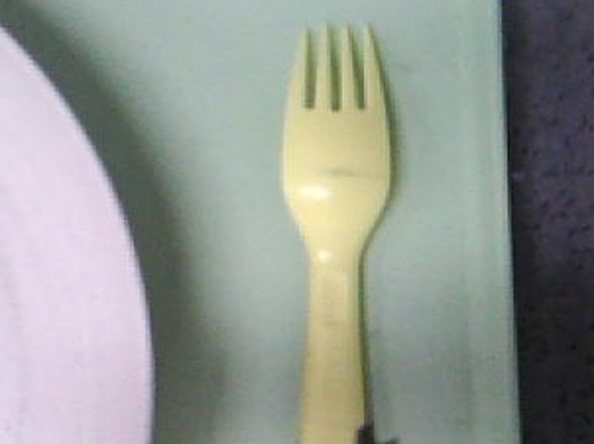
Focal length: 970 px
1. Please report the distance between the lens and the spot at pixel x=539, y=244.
23.4 cm
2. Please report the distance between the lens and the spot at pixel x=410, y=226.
23.6 cm
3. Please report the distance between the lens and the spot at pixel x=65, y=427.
23.4 cm
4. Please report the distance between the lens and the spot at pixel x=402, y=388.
23.0 cm
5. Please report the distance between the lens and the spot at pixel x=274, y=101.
24.3 cm
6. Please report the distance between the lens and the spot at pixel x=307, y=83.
24.2 cm
